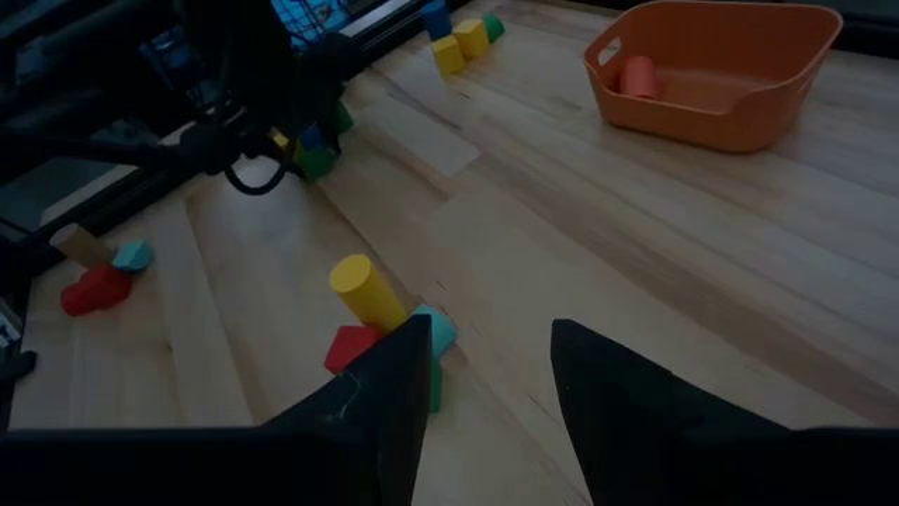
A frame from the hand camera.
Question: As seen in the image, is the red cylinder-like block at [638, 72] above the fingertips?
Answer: Yep

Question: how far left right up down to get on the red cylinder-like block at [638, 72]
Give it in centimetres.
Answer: Right: 14.2cm and up: 6.7cm

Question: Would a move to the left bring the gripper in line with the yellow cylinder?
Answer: Yep

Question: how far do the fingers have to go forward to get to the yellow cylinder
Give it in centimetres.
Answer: Around 16.0cm

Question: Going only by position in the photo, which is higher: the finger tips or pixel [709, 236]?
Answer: Pixel [709, 236]

